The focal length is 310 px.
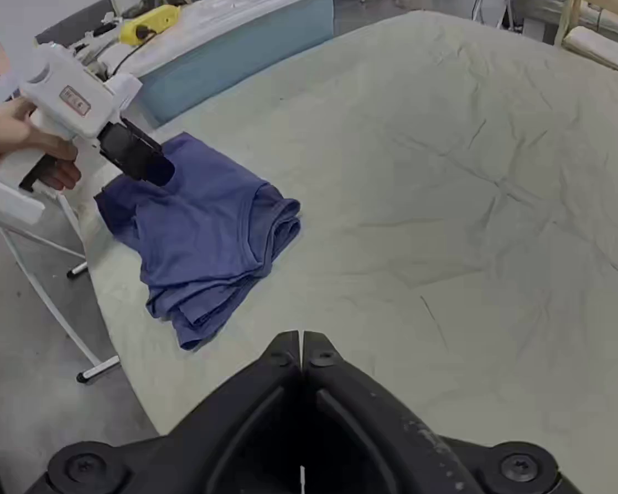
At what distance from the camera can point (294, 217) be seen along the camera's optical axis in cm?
36.7

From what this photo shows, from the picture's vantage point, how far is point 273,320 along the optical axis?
0.309 metres

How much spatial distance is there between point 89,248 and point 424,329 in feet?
1.532

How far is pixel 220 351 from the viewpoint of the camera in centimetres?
29.7

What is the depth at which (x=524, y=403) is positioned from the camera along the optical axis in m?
0.215

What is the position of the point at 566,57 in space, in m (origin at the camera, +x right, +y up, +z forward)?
(0.693, 0.467, 0.534)

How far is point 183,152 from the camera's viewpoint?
1.307 feet

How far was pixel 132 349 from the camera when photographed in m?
0.308

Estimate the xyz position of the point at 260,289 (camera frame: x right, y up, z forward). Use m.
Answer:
(-0.051, -0.045, 0.332)

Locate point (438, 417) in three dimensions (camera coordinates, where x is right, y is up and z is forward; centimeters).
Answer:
(10.7, -14.7, 22.9)

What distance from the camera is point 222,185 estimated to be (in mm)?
368

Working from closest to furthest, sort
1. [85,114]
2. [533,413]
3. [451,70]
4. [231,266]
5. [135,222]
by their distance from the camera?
[533,413]
[85,114]
[231,266]
[135,222]
[451,70]

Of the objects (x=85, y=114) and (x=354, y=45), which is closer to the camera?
(x=85, y=114)

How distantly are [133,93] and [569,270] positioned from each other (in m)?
0.518

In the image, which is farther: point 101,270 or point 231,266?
point 101,270

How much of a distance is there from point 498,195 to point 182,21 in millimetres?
765

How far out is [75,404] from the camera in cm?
71.3

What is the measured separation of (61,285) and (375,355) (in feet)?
4.125

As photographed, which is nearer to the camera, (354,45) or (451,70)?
(451,70)

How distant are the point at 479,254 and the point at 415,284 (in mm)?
81

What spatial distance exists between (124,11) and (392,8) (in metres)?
3.222

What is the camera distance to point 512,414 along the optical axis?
0.213 metres

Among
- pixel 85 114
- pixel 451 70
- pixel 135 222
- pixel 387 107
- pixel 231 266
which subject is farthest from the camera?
pixel 451 70
